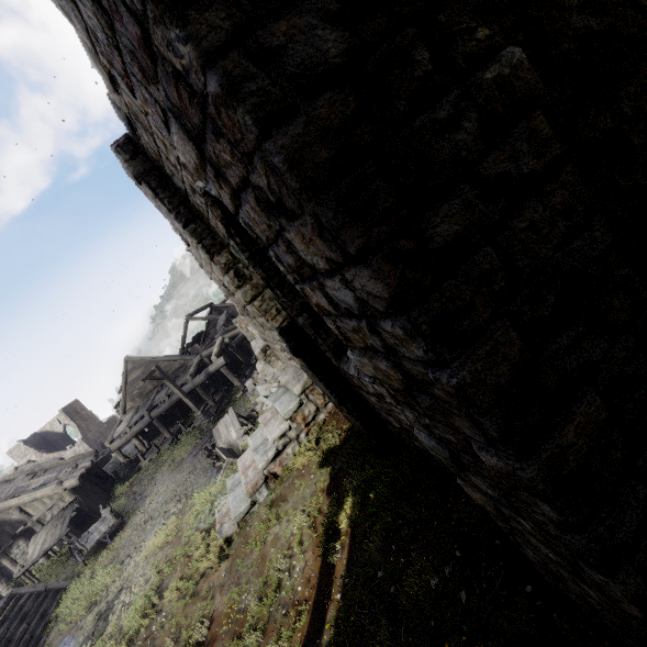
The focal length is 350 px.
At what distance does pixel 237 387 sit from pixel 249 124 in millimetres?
21933

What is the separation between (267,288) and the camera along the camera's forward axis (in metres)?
6.03

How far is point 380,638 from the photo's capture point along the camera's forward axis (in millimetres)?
4709

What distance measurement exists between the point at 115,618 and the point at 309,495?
747 centimetres

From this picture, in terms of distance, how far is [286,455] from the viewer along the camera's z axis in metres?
10.3

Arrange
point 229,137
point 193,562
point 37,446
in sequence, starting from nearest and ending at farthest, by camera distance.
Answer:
point 229,137
point 193,562
point 37,446

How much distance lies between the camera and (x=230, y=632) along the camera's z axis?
7443 millimetres

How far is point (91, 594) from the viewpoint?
1229 cm

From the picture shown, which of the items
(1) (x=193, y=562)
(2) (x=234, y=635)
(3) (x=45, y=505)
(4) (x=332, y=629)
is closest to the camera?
(4) (x=332, y=629)

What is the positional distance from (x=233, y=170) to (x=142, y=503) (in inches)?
815

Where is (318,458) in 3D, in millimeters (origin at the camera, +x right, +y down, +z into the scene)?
(-149, 3537, 9148)

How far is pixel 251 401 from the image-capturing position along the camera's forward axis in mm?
18990

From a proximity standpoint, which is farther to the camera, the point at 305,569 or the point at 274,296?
the point at 305,569

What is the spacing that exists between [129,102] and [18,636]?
1826 centimetres

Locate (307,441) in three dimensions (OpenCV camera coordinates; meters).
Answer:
(-0.49, 3.47, 10.31)

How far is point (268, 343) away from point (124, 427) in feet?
53.5

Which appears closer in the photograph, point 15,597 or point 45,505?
point 15,597

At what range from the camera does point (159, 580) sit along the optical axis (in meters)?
10.2

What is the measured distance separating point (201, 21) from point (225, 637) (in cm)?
1002

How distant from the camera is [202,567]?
925 centimetres

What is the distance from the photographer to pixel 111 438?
82.4ft

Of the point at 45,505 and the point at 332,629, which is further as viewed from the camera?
the point at 45,505

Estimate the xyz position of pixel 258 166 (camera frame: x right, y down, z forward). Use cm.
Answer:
(-31, -74, 167)
